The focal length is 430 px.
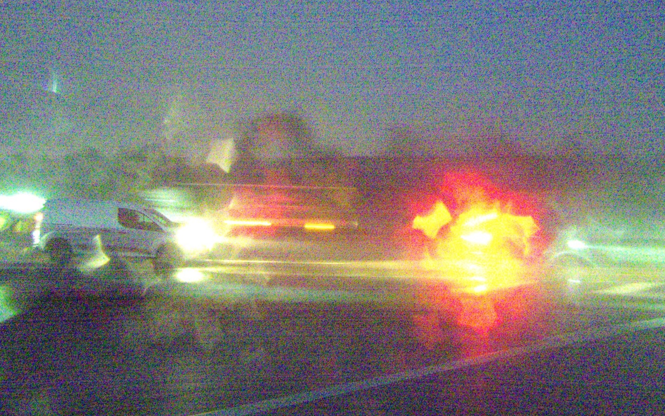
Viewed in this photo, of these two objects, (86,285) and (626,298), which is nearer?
(86,285)

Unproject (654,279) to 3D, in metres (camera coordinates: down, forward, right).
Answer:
(1.89, 12.41, 8.83)

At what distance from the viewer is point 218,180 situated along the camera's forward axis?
35367 millimetres

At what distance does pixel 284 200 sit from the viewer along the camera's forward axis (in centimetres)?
3592

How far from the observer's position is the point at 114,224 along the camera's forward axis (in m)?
12.0

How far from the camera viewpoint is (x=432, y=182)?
199ft

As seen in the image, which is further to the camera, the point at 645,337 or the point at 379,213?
the point at 379,213

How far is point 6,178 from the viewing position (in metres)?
11.6

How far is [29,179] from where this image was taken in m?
11.8

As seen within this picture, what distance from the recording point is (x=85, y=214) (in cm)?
1183

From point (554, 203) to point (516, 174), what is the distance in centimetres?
783

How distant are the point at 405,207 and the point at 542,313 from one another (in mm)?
51359

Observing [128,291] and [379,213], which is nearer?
[128,291]

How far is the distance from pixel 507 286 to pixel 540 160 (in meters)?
60.9

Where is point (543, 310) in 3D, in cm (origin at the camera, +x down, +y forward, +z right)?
(157, 704, 335)

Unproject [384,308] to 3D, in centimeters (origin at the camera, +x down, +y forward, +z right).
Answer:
(159, 716, 85)

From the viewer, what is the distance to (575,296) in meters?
8.48

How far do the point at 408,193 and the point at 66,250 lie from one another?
169 feet

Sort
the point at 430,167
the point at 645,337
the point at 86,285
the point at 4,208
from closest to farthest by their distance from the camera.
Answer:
the point at 645,337, the point at 86,285, the point at 4,208, the point at 430,167

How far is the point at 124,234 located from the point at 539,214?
56.3 metres

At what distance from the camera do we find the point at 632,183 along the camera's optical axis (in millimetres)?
57211

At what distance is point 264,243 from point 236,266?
40.0 ft

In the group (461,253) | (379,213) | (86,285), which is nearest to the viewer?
(86,285)
